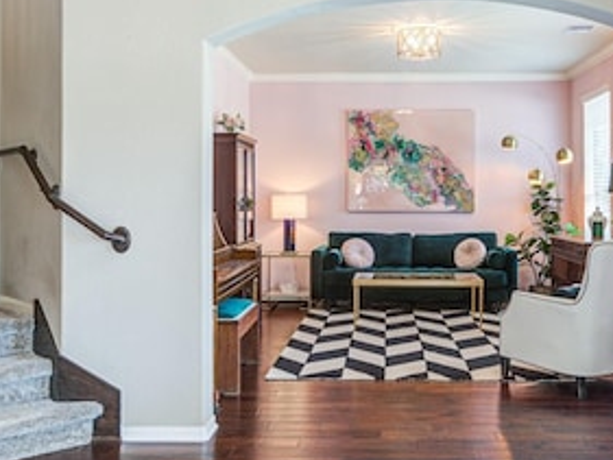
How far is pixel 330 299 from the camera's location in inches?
298

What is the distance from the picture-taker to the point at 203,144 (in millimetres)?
3531

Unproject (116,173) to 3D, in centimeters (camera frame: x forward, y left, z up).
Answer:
(354, 94, 29)

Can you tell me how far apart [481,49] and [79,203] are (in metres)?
4.62

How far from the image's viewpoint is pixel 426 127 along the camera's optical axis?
320 inches

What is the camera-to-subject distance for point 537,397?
413 cm

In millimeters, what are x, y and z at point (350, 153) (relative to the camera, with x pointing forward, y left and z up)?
(8230, -543, 934)

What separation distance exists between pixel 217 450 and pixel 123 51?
2033 mm

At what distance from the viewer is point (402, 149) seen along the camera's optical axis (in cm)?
816

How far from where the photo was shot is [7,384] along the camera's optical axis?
3537mm

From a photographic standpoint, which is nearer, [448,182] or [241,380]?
[241,380]

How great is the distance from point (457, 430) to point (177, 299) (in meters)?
1.60

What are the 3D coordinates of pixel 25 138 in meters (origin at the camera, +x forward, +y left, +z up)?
(4.06, 1.60, 0.54)

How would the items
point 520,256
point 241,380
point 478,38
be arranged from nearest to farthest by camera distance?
point 241,380 → point 478,38 → point 520,256

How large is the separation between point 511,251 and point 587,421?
13.0 feet

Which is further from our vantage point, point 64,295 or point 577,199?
point 577,199

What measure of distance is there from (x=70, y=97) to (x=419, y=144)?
17.3 feet

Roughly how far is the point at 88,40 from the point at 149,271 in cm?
121

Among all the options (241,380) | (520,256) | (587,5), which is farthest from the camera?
(520,256)

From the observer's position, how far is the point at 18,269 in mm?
4156

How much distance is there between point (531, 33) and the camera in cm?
602

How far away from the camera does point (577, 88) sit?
7694 mm

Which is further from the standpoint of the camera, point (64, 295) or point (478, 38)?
point (478, 38)
